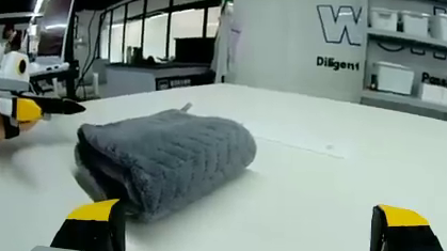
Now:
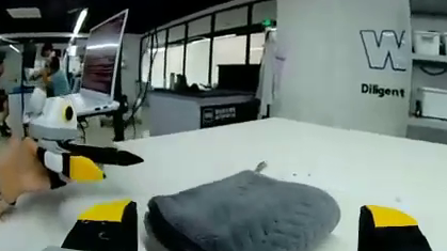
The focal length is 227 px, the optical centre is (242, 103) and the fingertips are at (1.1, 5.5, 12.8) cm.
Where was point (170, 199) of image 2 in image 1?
[94, 126]
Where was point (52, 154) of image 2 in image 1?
[5, 99]
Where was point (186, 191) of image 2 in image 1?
[111, 123]
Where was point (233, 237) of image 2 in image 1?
[132, 143]
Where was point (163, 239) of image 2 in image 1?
[85, 162]
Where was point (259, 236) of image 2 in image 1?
[156, 144]
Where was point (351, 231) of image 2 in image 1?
[271, 170]
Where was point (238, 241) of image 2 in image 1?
[135, 146]
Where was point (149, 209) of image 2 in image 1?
[79, 138]
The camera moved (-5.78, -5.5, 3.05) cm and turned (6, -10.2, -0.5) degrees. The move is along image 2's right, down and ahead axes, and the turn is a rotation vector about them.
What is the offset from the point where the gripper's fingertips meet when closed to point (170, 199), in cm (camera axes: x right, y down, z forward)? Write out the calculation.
In image 1: (94, 126)
Lens distortion: too large to triangulate
Depth by eye: about 23.0 cm
Right of the camera: about -8.1 cm
Down from the camera: about 10.8 cm
Offset = (right, down, depth) - fingertips = (-8.1, 10.8, 23.0) - (1.1, 5.5, 12.8) = (-9.2, 5.3, 10.2) cm
Would closing now pinch that exact spot? no
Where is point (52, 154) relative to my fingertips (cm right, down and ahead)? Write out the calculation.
In image 1: (5, 99)
Lens distortion: too large to triangulate
Depth by eye: about 19.9 cm
Right of the camera: about -23.2 cm
Down from the camera: about 6.2 cm
Offset = (right, down, depth) - fingertips = (-23.2, 6.2, 19.9) - (1.1, 5.5, 12.8) = (-24.3, 0.7, 7.1) cm
Would closing now pinch that exact spot? no
